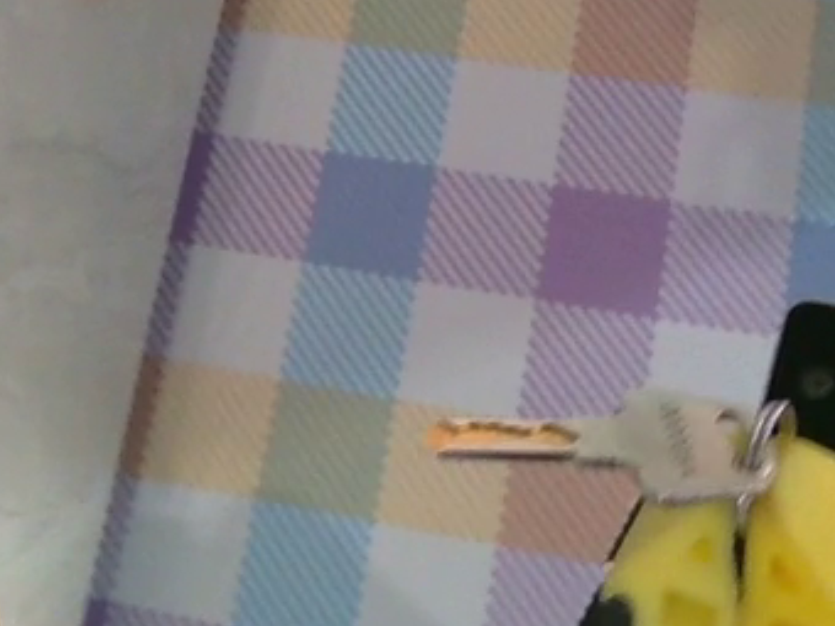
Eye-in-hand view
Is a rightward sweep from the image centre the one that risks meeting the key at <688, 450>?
yes
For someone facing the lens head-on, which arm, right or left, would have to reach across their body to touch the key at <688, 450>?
right
